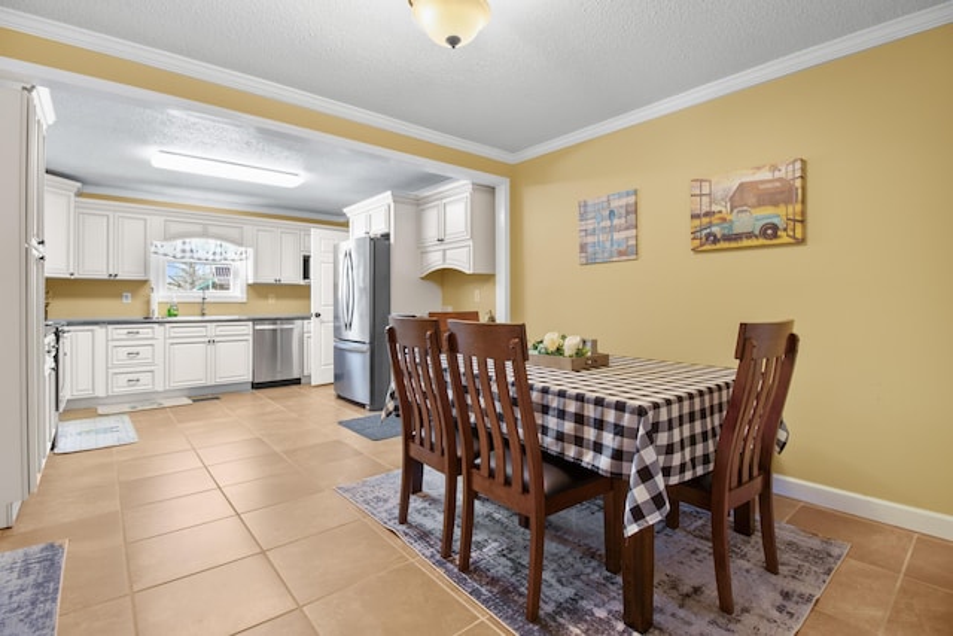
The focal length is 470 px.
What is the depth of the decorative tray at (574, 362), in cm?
223.2
